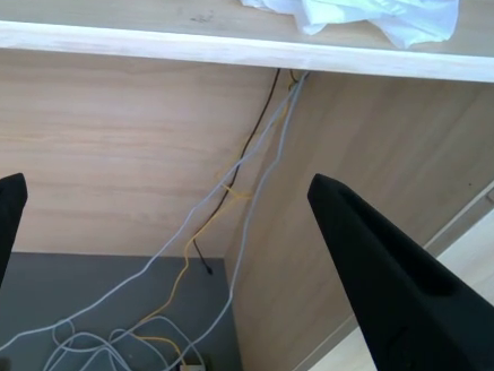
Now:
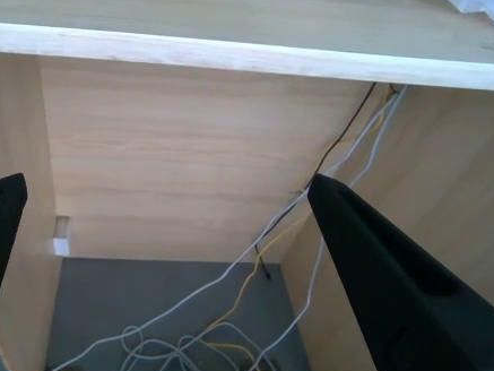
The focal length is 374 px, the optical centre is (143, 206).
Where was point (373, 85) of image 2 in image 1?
[277, 75]
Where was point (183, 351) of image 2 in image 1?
[113, 344]
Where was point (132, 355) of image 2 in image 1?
[61, 348]
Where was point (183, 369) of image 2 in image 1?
[111, 362]
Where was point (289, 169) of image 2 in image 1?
[213, 161]
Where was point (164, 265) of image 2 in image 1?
[105, 259]
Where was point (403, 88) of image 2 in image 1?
[301, 78]
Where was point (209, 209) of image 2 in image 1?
[141, 203]
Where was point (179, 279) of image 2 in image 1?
[118, 273]
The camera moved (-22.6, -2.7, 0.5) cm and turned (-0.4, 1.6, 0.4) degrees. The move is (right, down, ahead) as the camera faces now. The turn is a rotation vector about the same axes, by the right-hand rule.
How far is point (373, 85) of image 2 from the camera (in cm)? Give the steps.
Same point in image 1: (277, 75)
Lens distortion: small
With the camera's turn undone = (277, 75) rotated by (0.4, -1.6, -0.4) degrees = (265, 72)
Parallax in x = 265 - 373 = -108 px
Pixels from centre = 265 - 143 = 122 px
Depth = (focal length * move right - pixels from centre * move ahead) / parallax = (374 * (-22.6) - 122 * 0.5) / (-108) = (-8452.4 - 61) / (-108) = -8513.4 / (-108) = 78.8 cm
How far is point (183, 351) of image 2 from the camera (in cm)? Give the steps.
Same point in image 1: (113, 344)
Lens distortion: small
With the camera's turn undone = (113, 344) rotated by (0.4, -1.6, -0.4) degrees = (104, 342)
Parallax in x = 104 - 183 = -79 px
Pixels from centre = 104 - 143 = -39 px
Depth = (focal length * move right - pixels from centre * move ahead) / parallax = (374 * (-22.6) - (-39) * 0.5) / (-79) = (-8452.4 - (-19.5)) / (-79) = -8432.9 / (-79) = 106.7 cm
